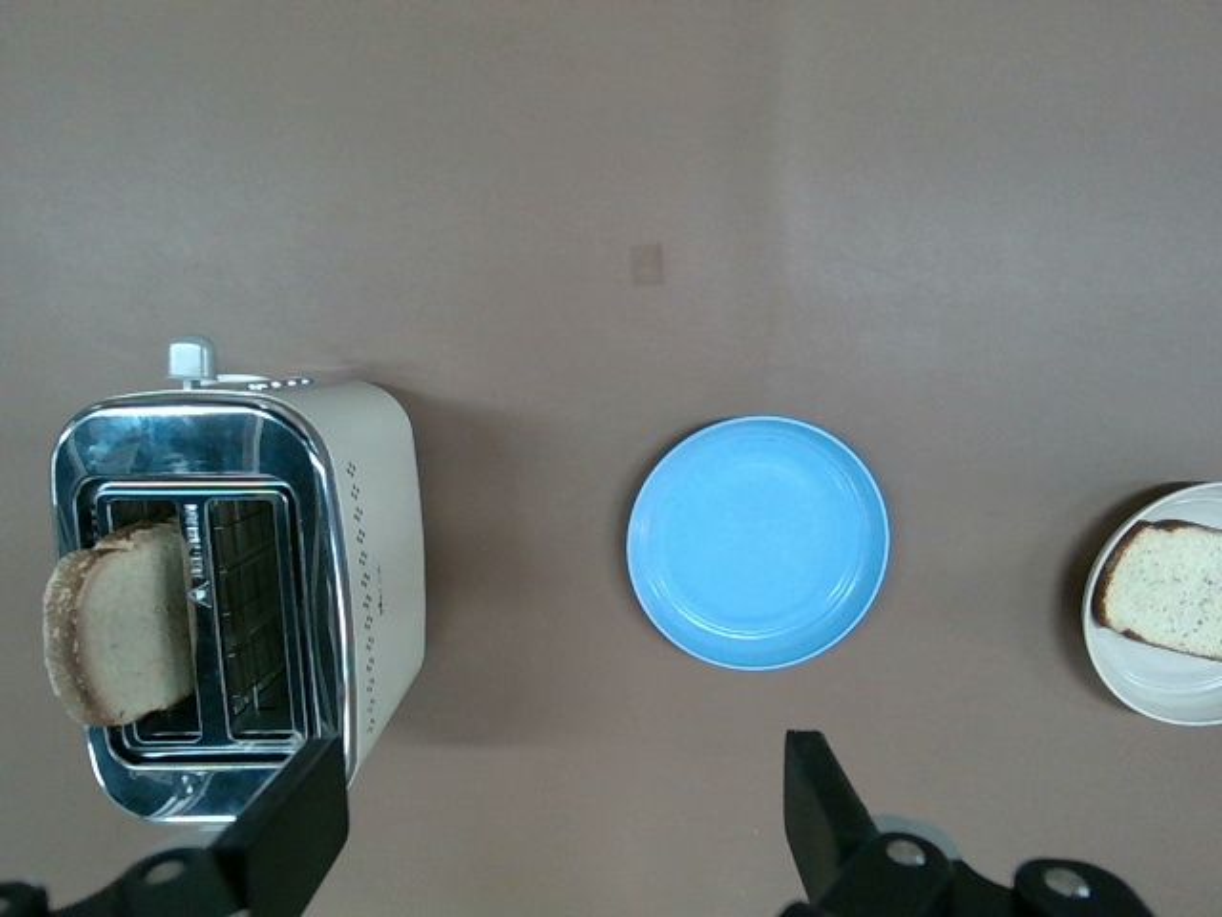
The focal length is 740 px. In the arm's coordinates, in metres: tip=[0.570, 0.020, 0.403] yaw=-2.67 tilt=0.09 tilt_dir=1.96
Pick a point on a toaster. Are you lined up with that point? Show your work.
Toaster: pixel (287, 482)
Where the gripper would land: (607, 451)
Gap right in the picture ≈ -0.164 m
Gap up in the picture ≈ 0.017 m, after correcting for the viewing angle (in raw pixels, the point is below the landing spot)
Picture right, in the arm's axes = (cos(yaw), sin(yaw)) = (cos(-2.67), sin(-2.67)) = (-0.891, -0.454)
Picture up, in the arm's axes = (-sin(yaw), cos(yaw)) = (0.454, -0.891)
Move = gap right × picture right + gap up × picture up = -0.164 × (-0.891, -0.454) + 0.017 × (0.454, -0.891) = (0.154, 0.059) m
Goal = tip + move = (0.570, 0.020) + (0.154, 0.059) = (0.724, 0.079) m
Distance to move = √(0.154² + 0.059²) = 0.165 m
Lined up (within 0.02 m)? 0.165 ≥ 0.02, so no
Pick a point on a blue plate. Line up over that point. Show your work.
Blue plate: pixel (757, 526)
Where the gripper would land: (607, 451)
Gap right in the picture ≈ 0.115 m
Gap up in the picture ≈ -0.060 m
Picture right, in the arm's axes = (cos(yaw), sin(yaw)) = (cos(-2.67), sin(-2.67)) = (-0.891, -0.454)
Picture up, in the arm's axes = (-sin(yaw), cos(yaw)) = (0.454, -0.891)
Move = gap right × picture right + gap up × picture up = 0.115 × (-0.891, -0.454) + (-0.060) × (0.454, -0.891) = (-0.130, 0.001) m
Goal = tip + move = (0.570, 0.020) + (-0.130, 0.001) = (0.440, 0.021) m
Distance to move = √((-0.130)² + 0.001²) = 0.130 m
Lined up already (within 0.02 m)? 0.130 ≥ 0.02, so no
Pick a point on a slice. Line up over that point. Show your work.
Slice: pixel (117, 616)
Where the gripper would land: (607, 451)
Gap right in the picture ≈ -0.248 m
Gap up in the picture ≈ -0.045 m
Picture right, in the arm's axes = (cos(yaw), sin(yaw)) = (cos(-2.67), sin(-2.67)) = (-0.891, -0.454)
Picture up, in the arm's axes = (-sin(yaw), cos(yaw)) = (0.454, -0.891)
Move = gap right × picture right + gap up × picture up = -0.248 × (-0.891, -0.454) + (-0.045) × (0.454, -0.891) = (0.201, 0.153) m
Goal = tip + move = (0.570, 0.020) + (0.201, 0.153) = (0.771, 0.173) m
Distance to move = √(0.201² + 0.153²) = 0.253 m
Lined up already (within 0.02 m)? 0.253 ≥ 0.02, so no
